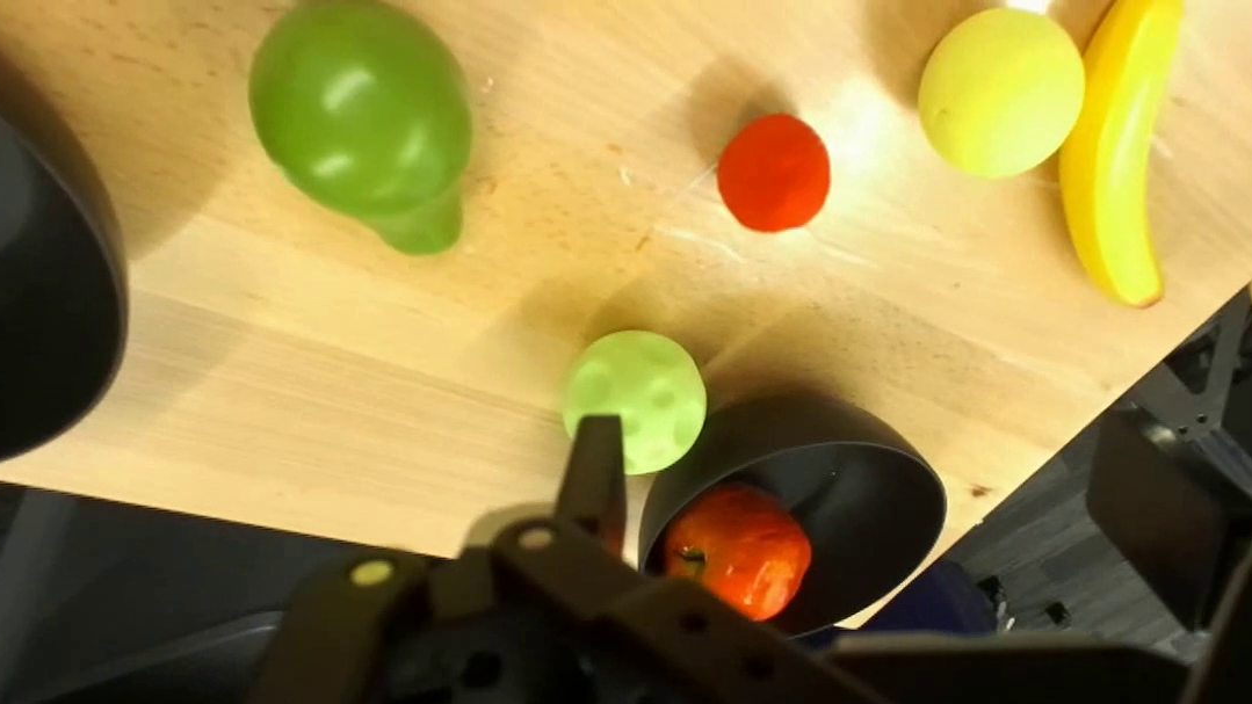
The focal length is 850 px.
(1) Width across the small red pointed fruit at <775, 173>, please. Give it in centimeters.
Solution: roughly 4.3 cm
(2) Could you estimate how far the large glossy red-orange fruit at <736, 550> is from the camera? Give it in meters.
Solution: I'd say 0.447 m.
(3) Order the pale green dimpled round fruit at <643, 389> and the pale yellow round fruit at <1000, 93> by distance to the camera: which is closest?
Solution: The nearer one is the pale yellow round fruit.
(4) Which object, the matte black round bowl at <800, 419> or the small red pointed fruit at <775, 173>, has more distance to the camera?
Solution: The matte black round bowl, by depth.
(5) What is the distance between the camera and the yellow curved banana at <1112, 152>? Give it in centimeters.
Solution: Its depth is about 35.9 cm.
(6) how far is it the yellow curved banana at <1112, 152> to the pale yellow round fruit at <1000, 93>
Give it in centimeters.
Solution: It's about 7.8 cm.
